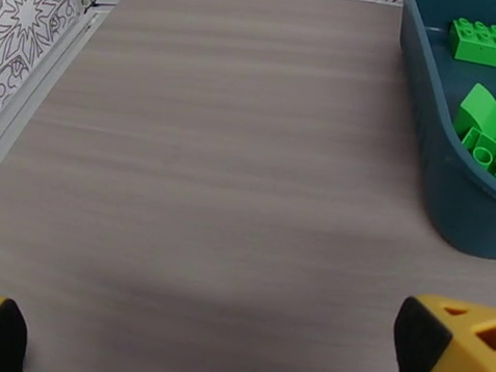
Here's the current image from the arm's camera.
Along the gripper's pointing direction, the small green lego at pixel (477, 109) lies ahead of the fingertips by 14.2 centimeters.
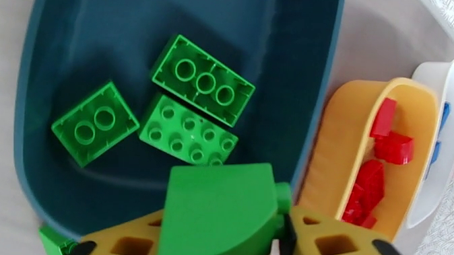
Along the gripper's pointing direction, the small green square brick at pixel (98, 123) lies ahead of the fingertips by 6.7 centimeters.
